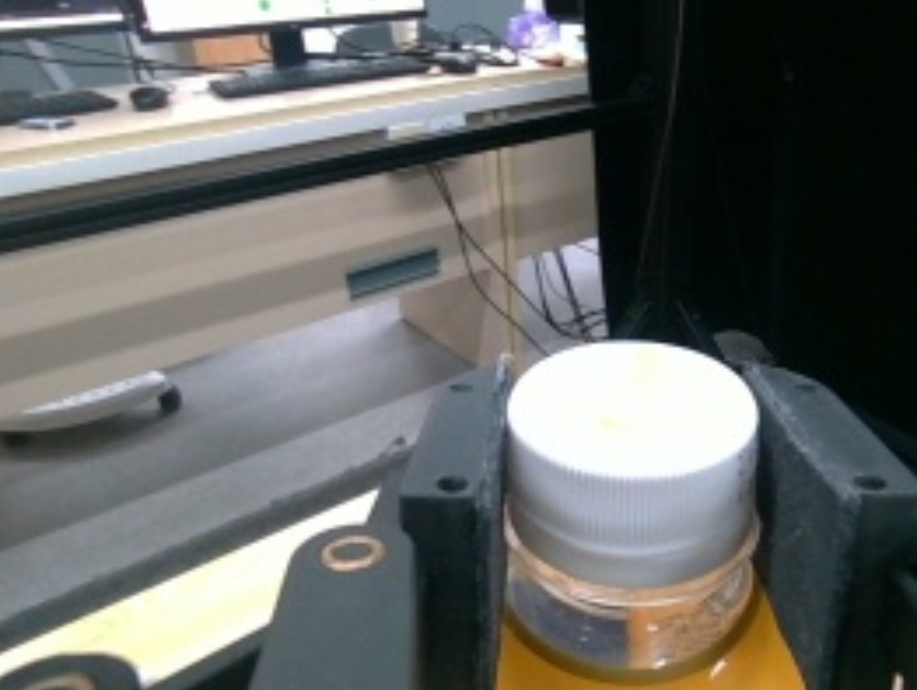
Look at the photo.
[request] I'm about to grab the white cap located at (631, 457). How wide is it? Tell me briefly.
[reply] The estimated width of the white cap located at (631, 457) is 26mm.
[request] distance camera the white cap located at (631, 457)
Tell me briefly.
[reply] The white cap located at (631, 457) is at a depth of 78mm.
